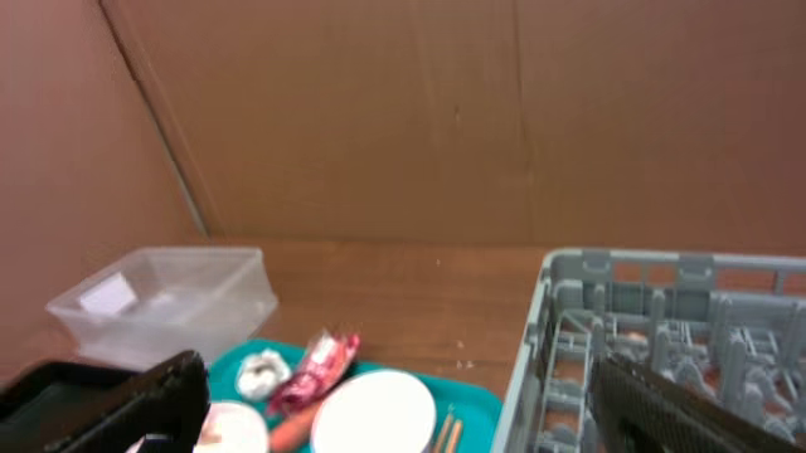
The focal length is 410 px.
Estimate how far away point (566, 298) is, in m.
0.50
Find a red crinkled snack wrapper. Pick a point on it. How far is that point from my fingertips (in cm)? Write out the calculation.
Where the fingertips would meet: at (398, 374), depth ≈ 9.5 cm
Red crinkled snack wrapper: at (331, 351), depth ≈ 52.1 cm
Ahead = object depth − fingertip depth = 52.1 − 9.5 = 42.6 cm
Right of the fingertips ≈ -8.6 cm
Down from the fingertips ≈ 12.7 cm
Straight-line distance = √(ahead² + right² + down²) = √(42.6² + (-8.6)² + 12.7²) = 45.3 cm
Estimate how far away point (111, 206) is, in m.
0.93
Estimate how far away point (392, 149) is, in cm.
73.0
